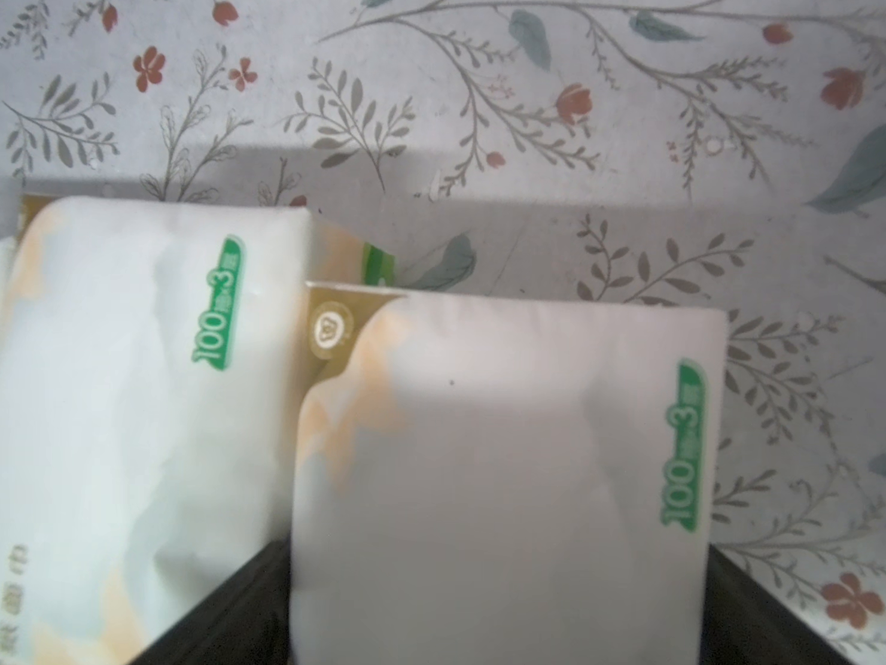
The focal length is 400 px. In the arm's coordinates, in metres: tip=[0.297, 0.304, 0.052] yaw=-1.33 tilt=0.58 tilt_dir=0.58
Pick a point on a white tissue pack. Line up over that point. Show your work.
White tissue pack: at (479, 409)
Where the gripper would land: (514, 515)
Gap right in the image ~ 0.002 m
Gap up in the image ~ 0.037 m
Image right, in the arm's axes = (cos(yaw), sin(yaw)) = (cos(-1.33), sin(-1.33)) = (0.238, -0.971)
Image up, in the arm's axes = (-sin(yaw), cos(yaw)) = (0.971, 0.238)
Move = gap right * image right + gap up * image up = 0.002 * (0.238, -0.971) + 0.037 * (0.971, 0.238) = (0.036, 0.007) m
Goal = tip + move = (0.297, 0.304) + (0.036, 0.007) = (0.333, 0.311) m
Length of the move = sqrt(0.036**2 + 0.007**2) = 0.037 m
Lined up before moving (within 0.02 m)? 0.037 >= 0.02, so no
